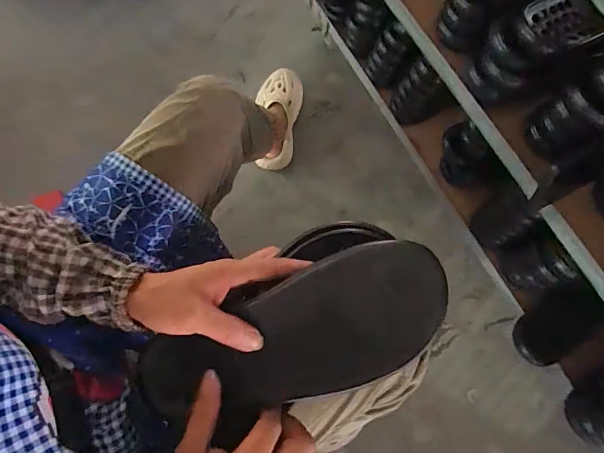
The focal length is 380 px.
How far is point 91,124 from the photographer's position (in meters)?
1.217

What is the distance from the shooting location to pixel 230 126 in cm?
48.6

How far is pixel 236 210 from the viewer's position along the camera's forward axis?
1.003 metres

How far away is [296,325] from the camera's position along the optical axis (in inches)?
13.10

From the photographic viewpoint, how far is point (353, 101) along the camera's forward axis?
3.619ft

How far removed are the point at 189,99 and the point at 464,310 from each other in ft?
2.442

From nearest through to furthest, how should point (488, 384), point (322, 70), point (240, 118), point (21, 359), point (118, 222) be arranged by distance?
point (21, 359) → point (118, 222) → point (240, 118) → point (488, 384) → point (322, 70)

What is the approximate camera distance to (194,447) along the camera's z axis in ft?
0.983

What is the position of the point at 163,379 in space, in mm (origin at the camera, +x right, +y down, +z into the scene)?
(-127, 140, 348)

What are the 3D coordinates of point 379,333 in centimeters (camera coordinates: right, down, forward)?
(6.6, 9.1, 32.8)

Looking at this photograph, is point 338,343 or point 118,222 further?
point 118,222

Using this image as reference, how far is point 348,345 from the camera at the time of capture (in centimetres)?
33.2

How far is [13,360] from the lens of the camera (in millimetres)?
267

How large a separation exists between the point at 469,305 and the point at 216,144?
2.297 ft

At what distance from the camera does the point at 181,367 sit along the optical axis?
33.8cm

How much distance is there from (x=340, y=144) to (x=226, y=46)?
0.516 metres

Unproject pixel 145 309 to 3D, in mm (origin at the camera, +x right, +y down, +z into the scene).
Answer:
(-129, 68, 312)

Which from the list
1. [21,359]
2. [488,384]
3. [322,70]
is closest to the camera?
[21,359]

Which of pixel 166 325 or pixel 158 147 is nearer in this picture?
pixel 166 325

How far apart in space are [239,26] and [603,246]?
106.8 cm

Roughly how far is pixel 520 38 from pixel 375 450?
77.0 cm

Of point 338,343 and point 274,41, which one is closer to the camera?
point 338,343

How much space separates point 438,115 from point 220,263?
2.108 feet
